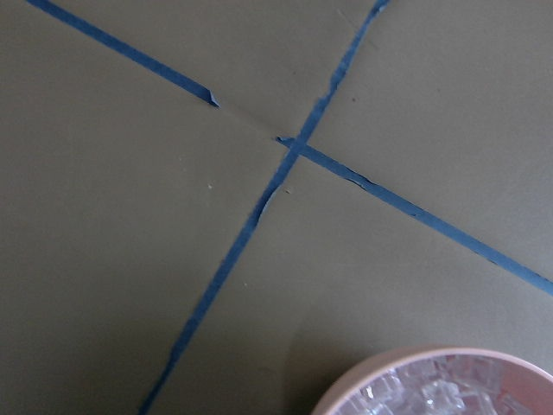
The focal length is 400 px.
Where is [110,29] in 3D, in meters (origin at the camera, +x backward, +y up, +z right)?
(-0.332, 0.147, -0.139)

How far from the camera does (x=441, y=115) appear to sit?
13.32 inches

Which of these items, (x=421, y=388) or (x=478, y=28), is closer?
(x=421, y=388)

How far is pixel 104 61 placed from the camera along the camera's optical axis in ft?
1.08

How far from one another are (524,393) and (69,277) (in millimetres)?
347

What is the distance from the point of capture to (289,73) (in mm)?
335

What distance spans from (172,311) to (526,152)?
1.067 ft

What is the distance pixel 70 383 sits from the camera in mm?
317

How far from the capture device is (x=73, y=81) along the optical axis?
1.078 ft

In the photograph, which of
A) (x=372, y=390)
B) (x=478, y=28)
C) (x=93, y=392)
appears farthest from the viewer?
(x=478, y=28)

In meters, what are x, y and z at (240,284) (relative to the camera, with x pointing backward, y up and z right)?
(-0.326, -0.063, -0.030)

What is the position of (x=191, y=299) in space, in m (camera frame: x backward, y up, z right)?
(-0.324, -0.076, -0.070)

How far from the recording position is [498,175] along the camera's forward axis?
13.30 inches

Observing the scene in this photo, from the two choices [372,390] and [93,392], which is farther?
[93,392]

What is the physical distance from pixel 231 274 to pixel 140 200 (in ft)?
0.31

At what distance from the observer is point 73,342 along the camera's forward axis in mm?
319

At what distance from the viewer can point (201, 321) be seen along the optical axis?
323 mm

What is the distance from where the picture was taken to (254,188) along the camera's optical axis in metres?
0.33

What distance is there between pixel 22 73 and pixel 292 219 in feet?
0.83

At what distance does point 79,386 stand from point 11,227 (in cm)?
13.9

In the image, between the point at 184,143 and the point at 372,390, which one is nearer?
the point at 372,390

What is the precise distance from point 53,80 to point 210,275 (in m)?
0.21

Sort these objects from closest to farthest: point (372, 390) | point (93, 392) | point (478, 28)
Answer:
point (372, 390)
point (93, 392)
point (478, 28)
